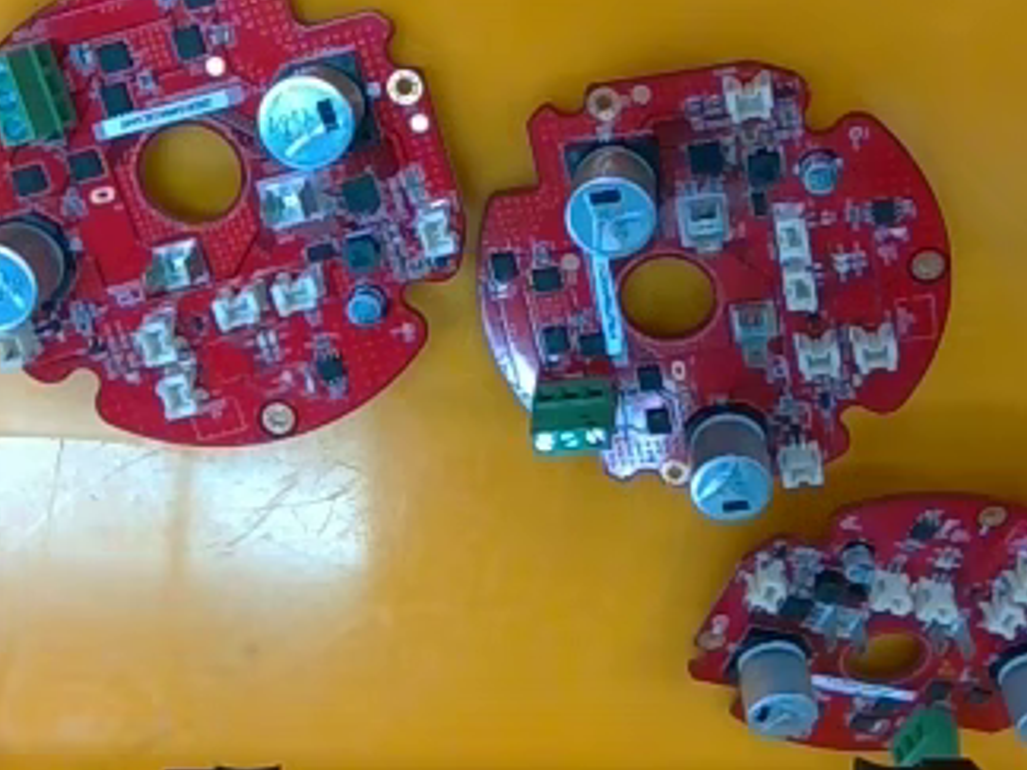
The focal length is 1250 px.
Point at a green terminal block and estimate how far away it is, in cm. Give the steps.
Pixel: (30, 90)
Edge pixels: (12, 52), (41, 140)
Apparent size = √((41 − 12)² + (140 − 52)²) = 93 px
True size ≈ 1.6 cm
Distance = focal length × true size ÷ apparent size = 1250 × 1.6 ÷ 93 = 21.5 cm
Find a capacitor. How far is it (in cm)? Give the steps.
Pixel: (315, 115)
Edge pixels: (277, 80), (346, 150)
Apparent size = √((346 − 277)² + (150 − 80)²) = 98 px
True size ≈ 1.6 cm
Distance = focal length × true size ÷ apparent size = 1250 × 1.6 ÷ 98 = 20.4 cm
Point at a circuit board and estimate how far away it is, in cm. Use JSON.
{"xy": [340, 172], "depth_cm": 22.8}
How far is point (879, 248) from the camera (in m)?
0.237
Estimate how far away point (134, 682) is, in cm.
28.8
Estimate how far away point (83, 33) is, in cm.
22.0
